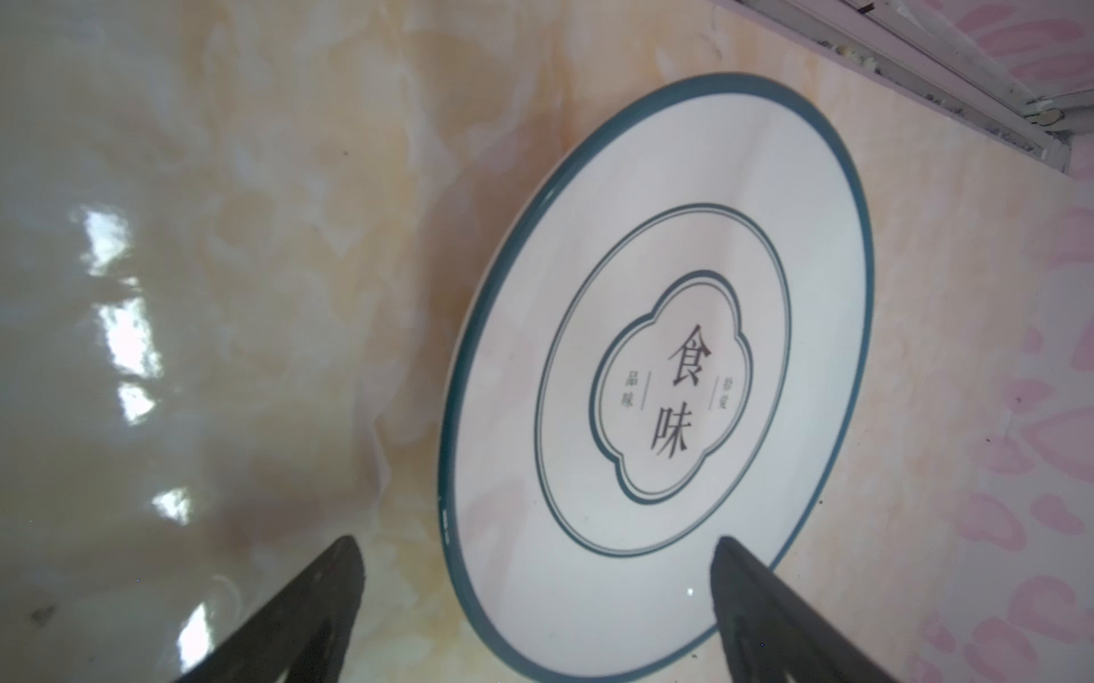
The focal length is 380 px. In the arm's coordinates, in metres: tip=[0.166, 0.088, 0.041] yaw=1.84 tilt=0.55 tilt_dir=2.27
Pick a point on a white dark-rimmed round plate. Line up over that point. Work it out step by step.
White dark-rimmed round plate: pixel (658, 361)
Spot straight below the gripper: (500, 507)
Error right in the picture ~ 0.066 m
Error up in the picture ~ 0.030 m
Picture right, in the arm's axes = (cos(yaw), sin(yaw)) = (cos(1.84), sin(1.84)) = (-0.266, 0.964)
Picture up, in the arm's axes = (-sin(yaw), cos(yaw)) = (-0.964, -0.266)
Move = error right * picture right + error up * picture up = 0.066 * (-0.266, 0.964) + 0.030 * (-0.964, -0.266) = (-0.046, 0.056) m
Goal = tip + move = (0.166, 0.088) + (-0.046, 0.056) = (0.120, 0.144) m
Length of the move = sqrt((-0.046)**2 + 0.056**2) = 0.072 m
Lined up to begin with (within 0.02 m)? 0.072 >= 0.02, so no
